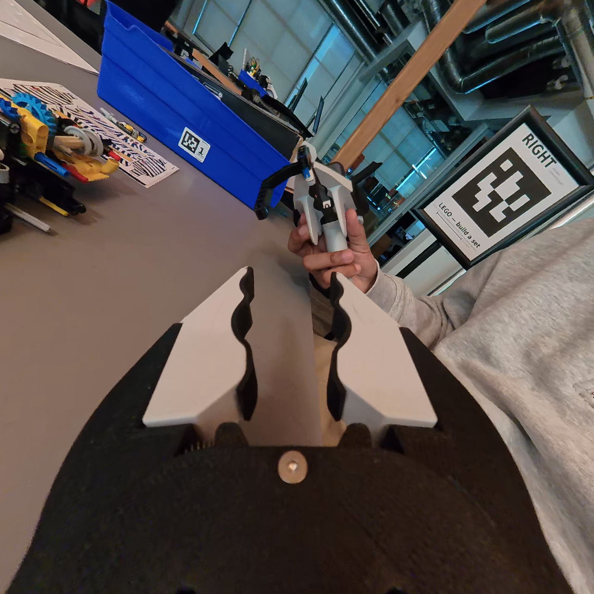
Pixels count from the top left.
If I'm looking through this camera, how far away is the spot at pixel [453, 131]? Measure in cm. Format: JSON -> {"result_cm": 437.5}
If I'm looking through this camera, how far away is the blue bin at pixel [192, 112]? Measure in cm. Format: JSON -> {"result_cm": 35.4}
If I'm looking through this camera, how far away is the framed marker sign at pixel [514, 192]? Measure in cm. Format: JSON -> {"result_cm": 62.1}
If I'm looking through this camera, how far away is the grey sleeve at pixel [514, 353]? Measure in cm. Format: JSON -> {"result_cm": 25.4}
If I'm looking through this camera, how far away is the grey table at pixel [144, 257]? Measure in cm. Format: JSON -> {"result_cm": 20.1}
